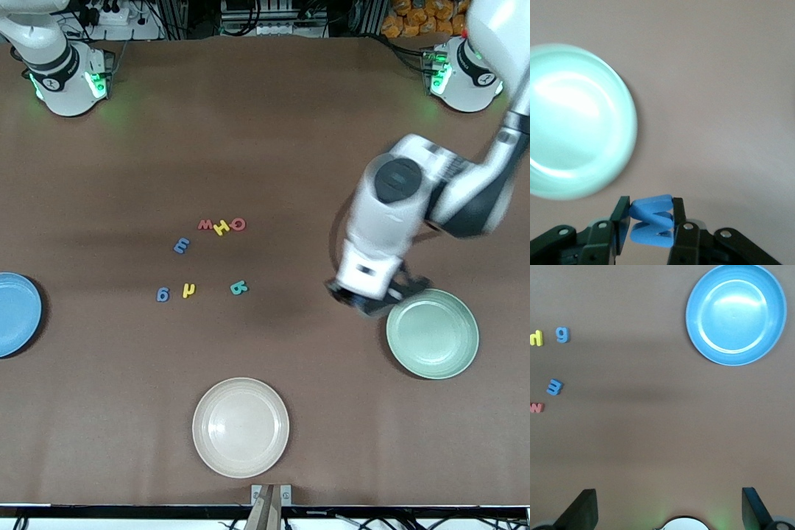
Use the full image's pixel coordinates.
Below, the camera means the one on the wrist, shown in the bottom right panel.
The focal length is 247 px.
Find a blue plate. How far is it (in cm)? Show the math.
Pixel: (736, 314)
Edge pixels: (685, 313), (787, 313)
Size in pixels = 787 − 685 = 102 px
Physical size ≈ 20.1 cm
Distance = focal length × physical size ÷ size in pixels = 247 × 20.1 ÷ 102 = 48.7 cm
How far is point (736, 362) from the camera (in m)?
0.524
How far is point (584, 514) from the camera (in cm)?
13.1
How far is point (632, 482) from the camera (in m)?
0.662
